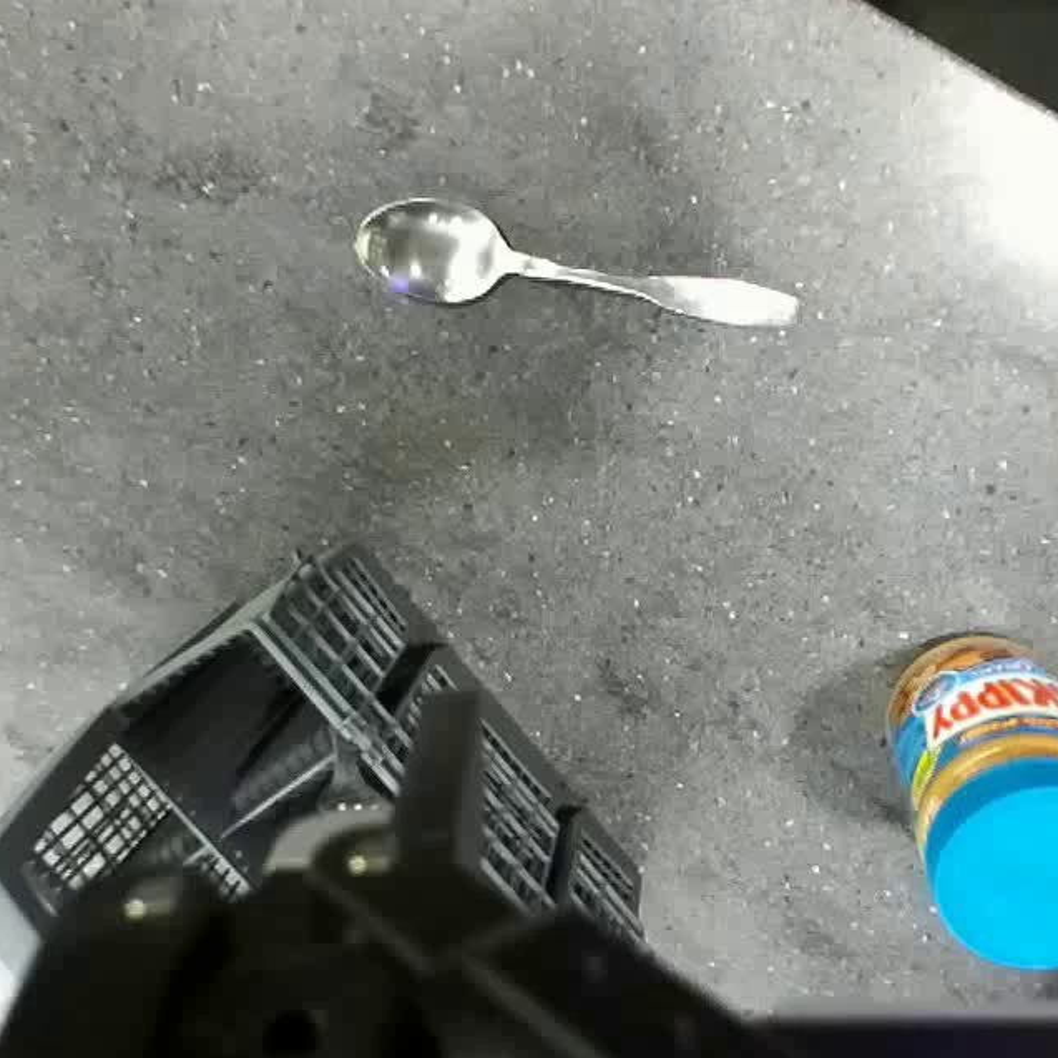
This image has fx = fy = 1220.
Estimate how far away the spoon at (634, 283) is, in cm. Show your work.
Real span ≈ 17.6 cm
Endpoints: (355, 237), (796, 310)
Apparent span = sqrt((796 - 355)^2 + (310 - 237)^2) = 447 px
Depth = focal length * real span / apparent span = 1220 * 17.6 / 447 = 48.0 cm
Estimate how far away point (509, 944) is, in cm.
9.5
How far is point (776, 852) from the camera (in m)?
0.561
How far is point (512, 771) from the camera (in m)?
0.516
